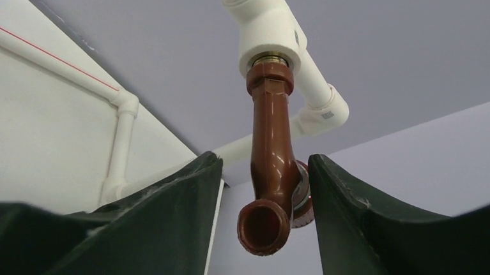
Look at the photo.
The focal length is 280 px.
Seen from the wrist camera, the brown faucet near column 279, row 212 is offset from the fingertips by 0.3 inches right.
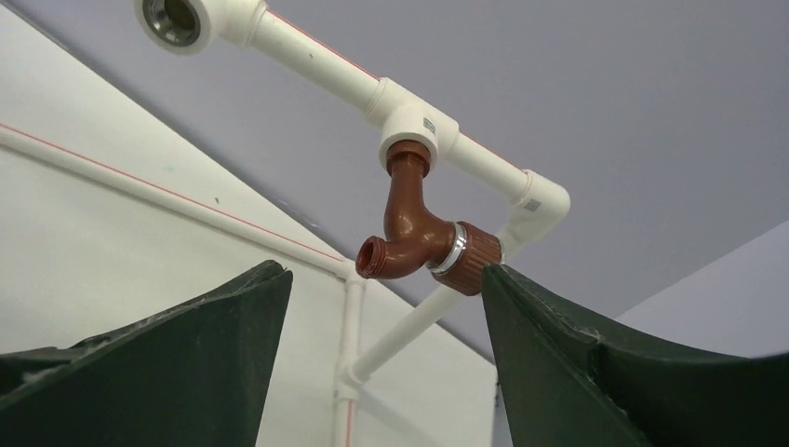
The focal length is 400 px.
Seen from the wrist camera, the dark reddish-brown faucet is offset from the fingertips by 0.9 inches right.
